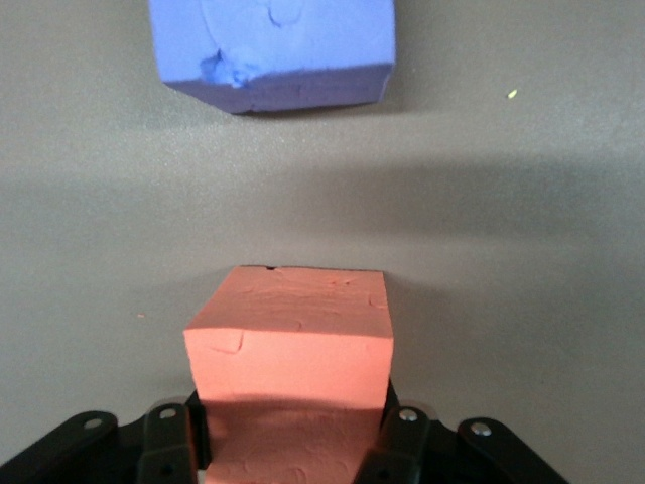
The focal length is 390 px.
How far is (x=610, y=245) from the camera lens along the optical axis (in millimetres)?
157

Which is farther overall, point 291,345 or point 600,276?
point 600,276

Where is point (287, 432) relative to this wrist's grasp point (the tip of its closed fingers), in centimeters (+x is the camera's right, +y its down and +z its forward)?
(-0.2, -0.2, -3.7)

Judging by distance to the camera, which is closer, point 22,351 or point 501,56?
point 501,56

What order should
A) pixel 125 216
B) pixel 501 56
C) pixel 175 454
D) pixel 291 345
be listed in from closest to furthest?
pixel 175 454 < pixel 291 345 < pixel 501 56 < pixel 125 216

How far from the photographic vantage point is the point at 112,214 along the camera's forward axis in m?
0.17

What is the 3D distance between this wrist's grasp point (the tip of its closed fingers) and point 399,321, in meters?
0.05

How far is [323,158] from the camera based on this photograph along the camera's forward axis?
159 millimetres

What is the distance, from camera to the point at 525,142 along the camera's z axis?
0.15 metres

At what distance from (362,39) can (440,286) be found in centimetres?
10.5

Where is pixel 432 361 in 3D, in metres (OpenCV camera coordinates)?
(0.047, 0.051, 0.172)

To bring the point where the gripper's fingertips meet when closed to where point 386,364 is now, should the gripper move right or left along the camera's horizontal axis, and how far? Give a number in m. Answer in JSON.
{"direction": "right", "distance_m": 0.028}

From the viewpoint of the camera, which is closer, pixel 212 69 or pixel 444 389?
pixel 212 69

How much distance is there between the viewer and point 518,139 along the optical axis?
0.15 meters

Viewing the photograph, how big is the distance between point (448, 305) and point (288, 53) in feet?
0.39

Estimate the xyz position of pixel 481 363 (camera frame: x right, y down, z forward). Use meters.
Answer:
(0.068, 0.052, 0.171)

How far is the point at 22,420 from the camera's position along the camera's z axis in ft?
0.64

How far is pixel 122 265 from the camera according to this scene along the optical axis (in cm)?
17.4

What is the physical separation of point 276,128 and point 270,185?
2.3 cm

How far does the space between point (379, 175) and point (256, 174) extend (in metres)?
0.05

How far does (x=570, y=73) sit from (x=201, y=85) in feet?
0.44

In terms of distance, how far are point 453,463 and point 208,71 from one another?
12.2 centimetres

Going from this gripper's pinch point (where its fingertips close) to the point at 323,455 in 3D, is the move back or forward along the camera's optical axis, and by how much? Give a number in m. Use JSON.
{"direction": "back", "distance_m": 0.035}

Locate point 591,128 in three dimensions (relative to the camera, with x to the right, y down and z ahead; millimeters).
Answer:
(103, -46, 150)

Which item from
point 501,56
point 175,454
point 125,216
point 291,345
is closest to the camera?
point 175,454

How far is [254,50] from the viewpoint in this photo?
0.10 metres

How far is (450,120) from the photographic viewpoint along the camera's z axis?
15.3cm
